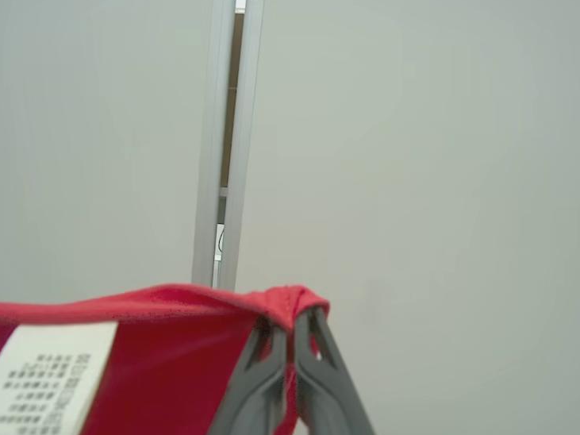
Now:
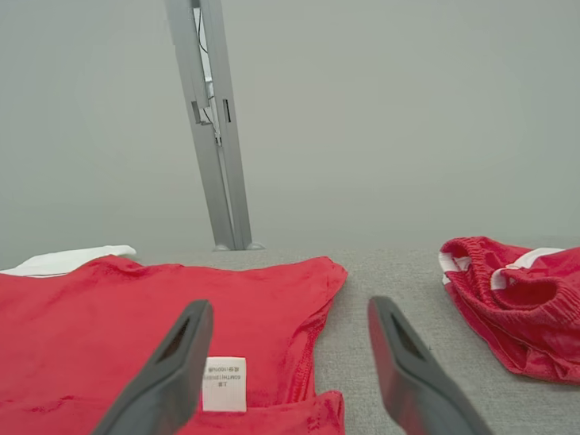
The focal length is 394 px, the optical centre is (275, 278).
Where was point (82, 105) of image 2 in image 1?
[90, 293]
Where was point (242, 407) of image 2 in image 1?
out of view
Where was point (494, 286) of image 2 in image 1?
out of view
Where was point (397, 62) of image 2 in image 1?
[372, 320]
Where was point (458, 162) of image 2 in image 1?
[421, 413]
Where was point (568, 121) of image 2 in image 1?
[521, 396]
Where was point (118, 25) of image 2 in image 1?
[142, 242]
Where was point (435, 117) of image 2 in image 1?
[403, 370]
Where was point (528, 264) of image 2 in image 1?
out of view
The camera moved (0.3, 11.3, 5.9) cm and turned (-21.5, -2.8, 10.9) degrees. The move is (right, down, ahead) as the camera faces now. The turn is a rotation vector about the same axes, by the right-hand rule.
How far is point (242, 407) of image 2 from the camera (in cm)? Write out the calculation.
In image 1: out of view, so can't triangulate
Estimated depth ≈ 23.4 cm
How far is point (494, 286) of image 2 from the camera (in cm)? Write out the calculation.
In image 1: out of view, so can't triangulate
Estimated depth ≈ 29.5 cm
